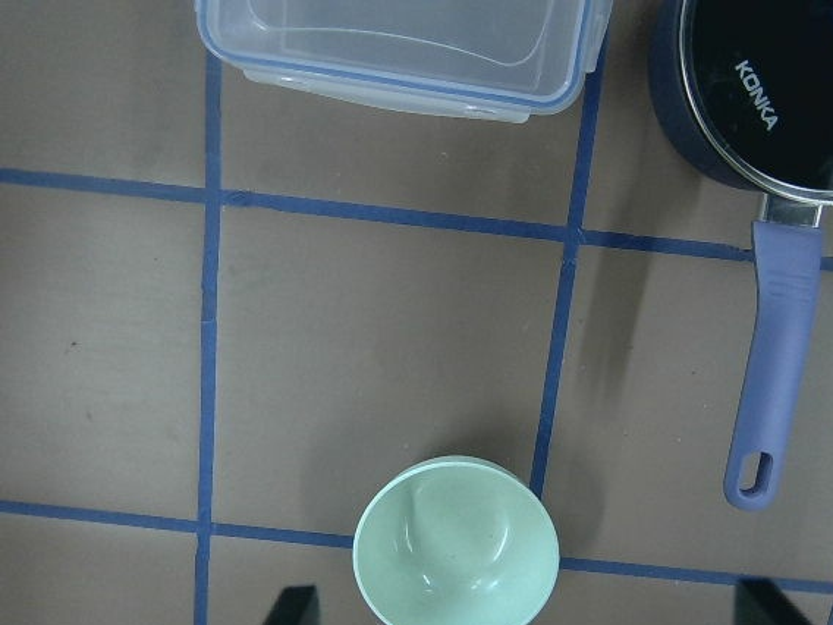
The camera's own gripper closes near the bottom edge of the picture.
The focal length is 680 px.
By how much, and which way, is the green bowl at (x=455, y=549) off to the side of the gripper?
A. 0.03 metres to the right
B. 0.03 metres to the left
B
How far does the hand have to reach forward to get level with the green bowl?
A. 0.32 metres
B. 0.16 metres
A
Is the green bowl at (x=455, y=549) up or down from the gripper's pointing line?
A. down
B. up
A
